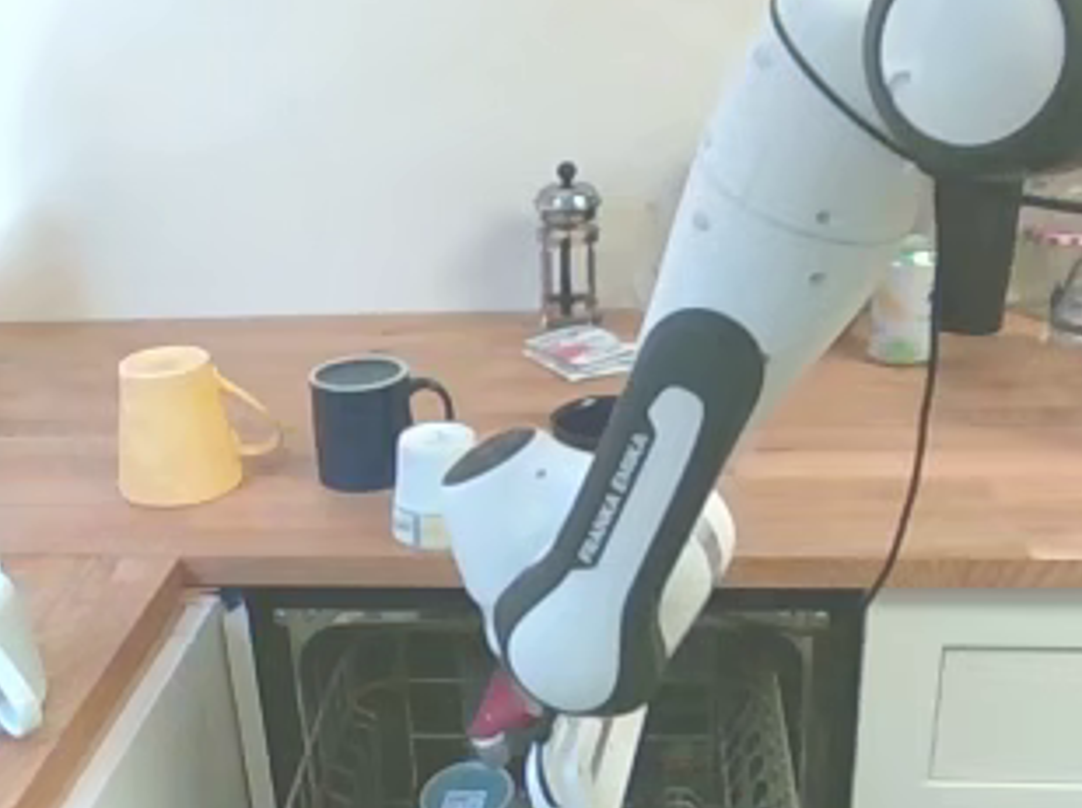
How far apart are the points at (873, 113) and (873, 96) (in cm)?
0.8
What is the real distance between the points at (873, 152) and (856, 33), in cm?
5.3
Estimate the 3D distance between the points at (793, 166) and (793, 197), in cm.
1.5
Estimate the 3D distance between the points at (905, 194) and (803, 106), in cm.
6.4
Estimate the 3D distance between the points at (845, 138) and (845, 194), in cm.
2.6
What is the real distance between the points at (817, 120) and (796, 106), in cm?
1.2
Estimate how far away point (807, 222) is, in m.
0.635
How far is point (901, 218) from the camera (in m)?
0.640
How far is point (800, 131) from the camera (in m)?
0.617
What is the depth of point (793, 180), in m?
0.628
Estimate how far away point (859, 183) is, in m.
0.620
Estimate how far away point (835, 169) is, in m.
0.618
